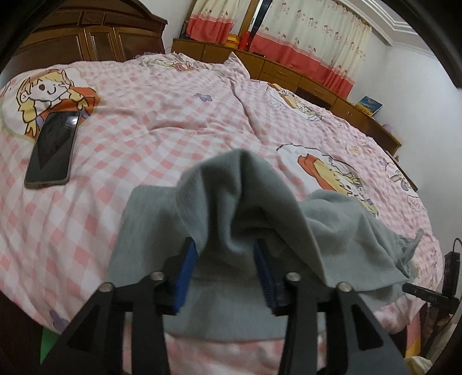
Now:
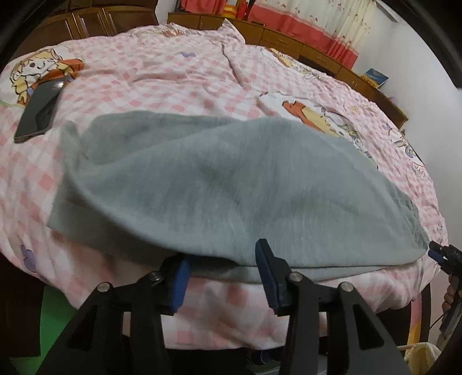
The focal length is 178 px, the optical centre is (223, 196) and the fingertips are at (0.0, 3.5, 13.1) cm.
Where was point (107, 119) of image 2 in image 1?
[150, 195]
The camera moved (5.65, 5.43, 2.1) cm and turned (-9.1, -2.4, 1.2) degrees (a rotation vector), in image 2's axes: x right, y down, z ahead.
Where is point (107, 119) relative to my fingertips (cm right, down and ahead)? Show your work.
In image 1: (150, 195)
Lens distortion: too large to triangulate
Depth: about 14.7 cm
Right of the camera: about -12.4 cm
Down from the camera: about -8.3 cm
Offset = (right, down, depth) - fingertips = (-12.4, -8.3, 14.7) - (0.0, 3.5, 13.1) = (-12.4, -11.8, 1.6) cm
If I closed now, would that point be between the fingertips? no
